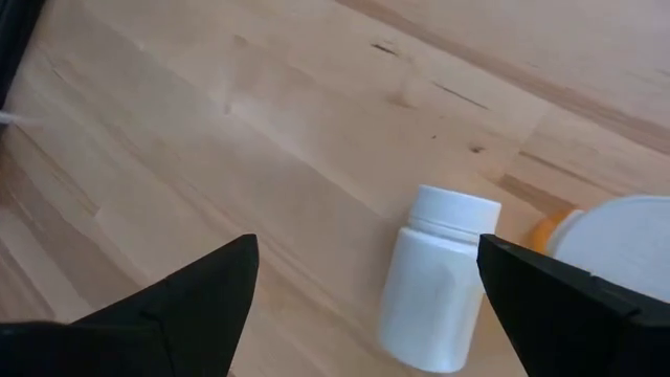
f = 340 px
| required fingertip move to reach the white pill bottle seen at (438, 274) | 2.6 centimeters to the right, 2.1 centimeters down, 1.4 centimeters forward |
